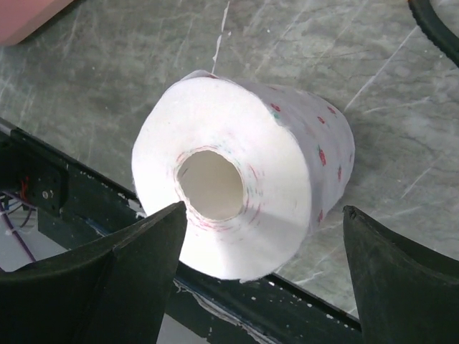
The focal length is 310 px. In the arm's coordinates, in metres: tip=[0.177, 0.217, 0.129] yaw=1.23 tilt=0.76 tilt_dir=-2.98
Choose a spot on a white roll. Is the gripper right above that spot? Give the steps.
White roll: pixel (244, 148)
Going straight down, the gripper lands at: (267, 206)
Gap right in the picture ≈ -0.012 m
Gap up in the picture ≈ 0.028 m
Picture right, in the arm's axes = (cos(yaw), sin(yaw)) = (cos(1.23), sin(1.23)) = (0.334, 0.942)
Picture up, in the arm's axes = (-sin(yaw), cos(yaw)) = (-0.942, 0.334)
Move = gap right * picture right + gap up * picture up = -0.012 * (0.334, 0.942) + 0.028 * (-0.942, 0.334) = (-0.030, -0.002) m
New position = tip + move = (0.177, 0.217) + (-0.030, -0.002) = (0.147, 0.215) m
Length of the move = sqrt((-0.030)^2 + (-0.002)^2) = 0.030 m
Lined up (within 0.02 m)? 0.030 >= 0.02, so no
